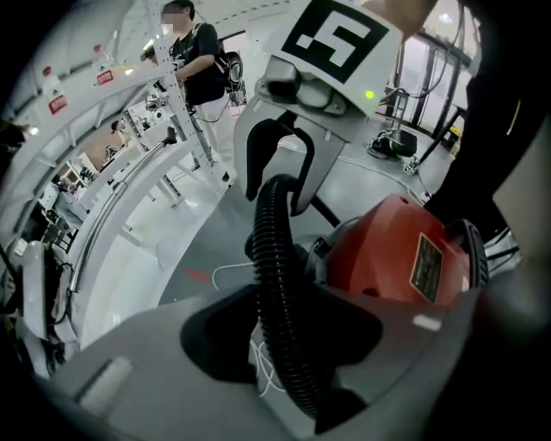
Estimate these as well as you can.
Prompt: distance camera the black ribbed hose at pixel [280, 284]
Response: 8.5 cm

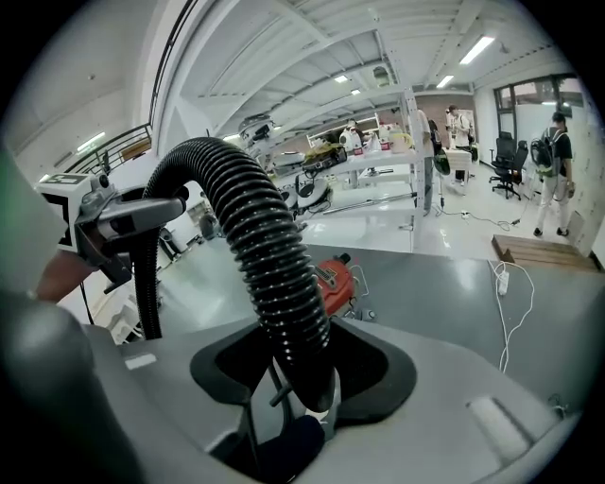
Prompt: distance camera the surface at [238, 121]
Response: 123.2 cm

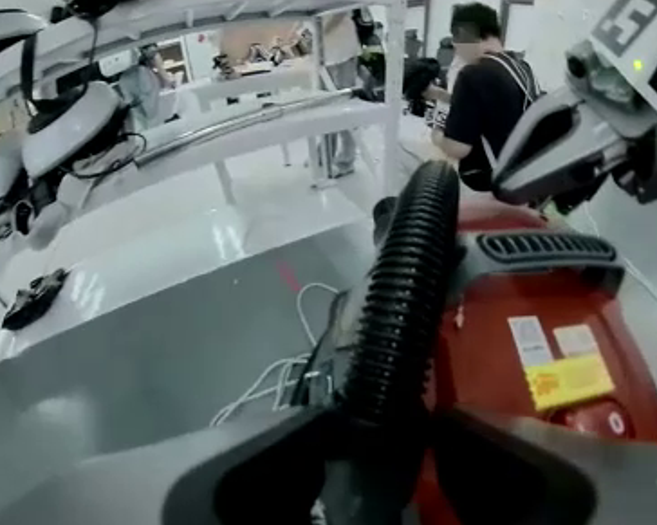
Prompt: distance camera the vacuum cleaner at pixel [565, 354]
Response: 12.0 cm

